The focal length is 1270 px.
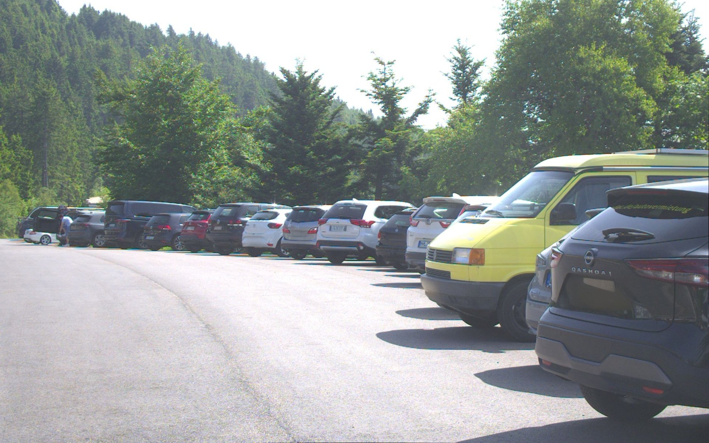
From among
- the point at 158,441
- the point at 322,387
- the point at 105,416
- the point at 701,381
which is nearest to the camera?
the point at 701,381

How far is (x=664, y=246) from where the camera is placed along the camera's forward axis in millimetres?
7003

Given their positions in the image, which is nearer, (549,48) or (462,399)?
(462,399)

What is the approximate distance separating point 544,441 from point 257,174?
49290mm

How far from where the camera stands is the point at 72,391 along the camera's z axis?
963cm

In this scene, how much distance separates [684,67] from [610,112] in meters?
5.20

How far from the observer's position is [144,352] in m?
12.1

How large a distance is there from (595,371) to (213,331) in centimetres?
734

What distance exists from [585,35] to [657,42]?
208 cm

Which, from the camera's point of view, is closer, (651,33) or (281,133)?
(651,33)

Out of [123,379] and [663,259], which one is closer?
[663,259]

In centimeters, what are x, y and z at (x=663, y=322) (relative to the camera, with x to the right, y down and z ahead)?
(171, 57, 694)

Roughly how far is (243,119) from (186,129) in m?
3.49

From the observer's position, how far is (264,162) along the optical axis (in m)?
52.7

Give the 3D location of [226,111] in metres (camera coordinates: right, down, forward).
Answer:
(-5.88, -4.93, 59.33)

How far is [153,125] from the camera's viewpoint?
60683 mm

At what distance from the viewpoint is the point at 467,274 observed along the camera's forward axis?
1299 cm

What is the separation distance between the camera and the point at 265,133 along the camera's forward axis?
199 ft

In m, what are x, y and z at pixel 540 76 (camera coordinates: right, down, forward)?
(5.26, -3.88, 35.29)

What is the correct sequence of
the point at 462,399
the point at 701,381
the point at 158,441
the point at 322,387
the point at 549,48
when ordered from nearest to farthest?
the point at 701,381
the point at 158,441
the point at 462,399
the point at 322,387
the point at 549,48

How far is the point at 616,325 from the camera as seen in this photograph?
23.6ft

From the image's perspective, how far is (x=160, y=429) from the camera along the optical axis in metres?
8.15

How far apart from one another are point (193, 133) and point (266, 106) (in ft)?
14.3
